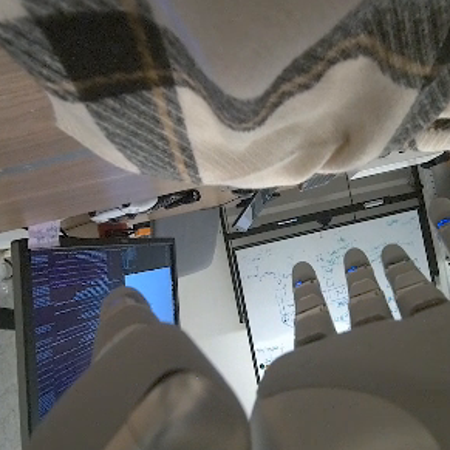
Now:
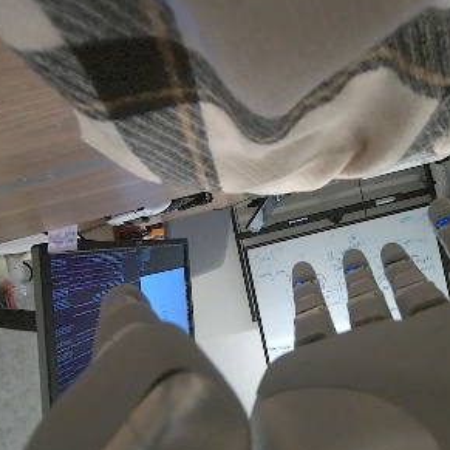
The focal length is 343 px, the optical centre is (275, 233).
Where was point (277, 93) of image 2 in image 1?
[248, 70]
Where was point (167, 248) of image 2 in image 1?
[153, 246]
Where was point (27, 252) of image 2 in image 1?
[7, 249]
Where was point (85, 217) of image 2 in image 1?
[68, 212]
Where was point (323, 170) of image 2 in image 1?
[306, 164]
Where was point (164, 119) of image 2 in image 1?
[138, 103]
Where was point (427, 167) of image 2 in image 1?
[415, 170]
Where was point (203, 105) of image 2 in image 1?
[179, 90]
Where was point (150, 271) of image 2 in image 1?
[135, 269]
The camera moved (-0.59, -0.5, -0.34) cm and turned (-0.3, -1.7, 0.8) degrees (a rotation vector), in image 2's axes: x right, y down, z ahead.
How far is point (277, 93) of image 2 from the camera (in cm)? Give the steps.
Match in image 1: (248, 70)
Lens distortion: small, but non-square pixels can throw off triangulation
Estimated depth ≈ 9.8 cm
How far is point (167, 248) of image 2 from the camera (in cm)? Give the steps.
Match in image 1: (153, 246)
Lens distortion: small
With the camera's turn undone = (153, 246) rotated by (0.3, 1.7, -0.8) degrees = (165, 246)
Shift in x = 165 − 167 = -2 px, too small to triangulate
Estimated depth ≈ 110.7 cm
